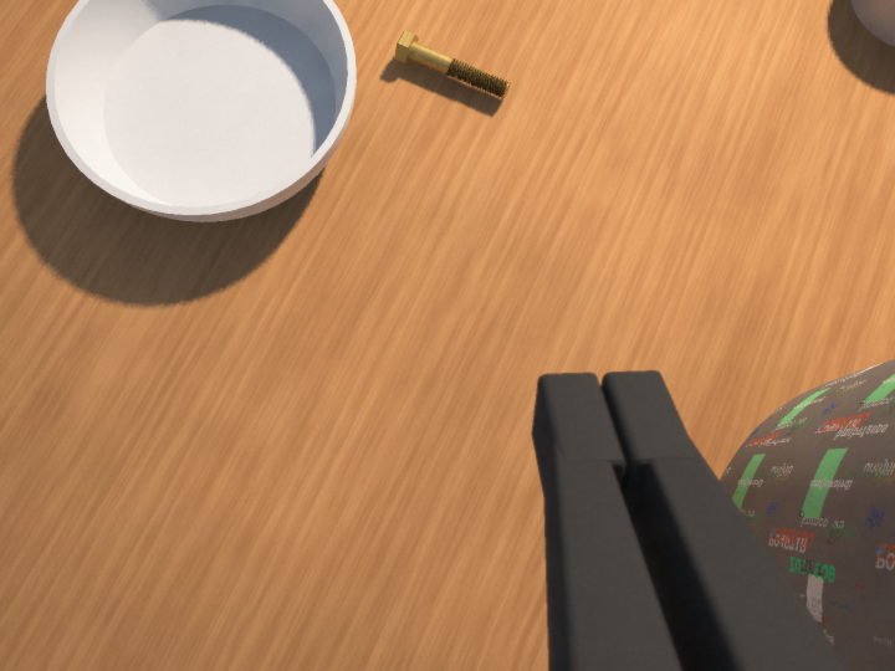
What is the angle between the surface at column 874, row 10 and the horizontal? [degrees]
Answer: 80
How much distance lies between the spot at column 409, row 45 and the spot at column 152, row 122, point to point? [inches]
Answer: 4
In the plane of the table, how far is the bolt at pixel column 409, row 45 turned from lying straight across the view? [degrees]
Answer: 24
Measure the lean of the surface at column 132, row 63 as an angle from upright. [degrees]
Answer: 90
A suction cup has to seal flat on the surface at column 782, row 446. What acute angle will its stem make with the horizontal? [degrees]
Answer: 3
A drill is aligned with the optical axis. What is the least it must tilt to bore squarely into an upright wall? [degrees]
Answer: 78
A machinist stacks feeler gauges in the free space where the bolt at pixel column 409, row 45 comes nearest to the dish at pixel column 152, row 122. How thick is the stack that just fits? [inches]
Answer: 1
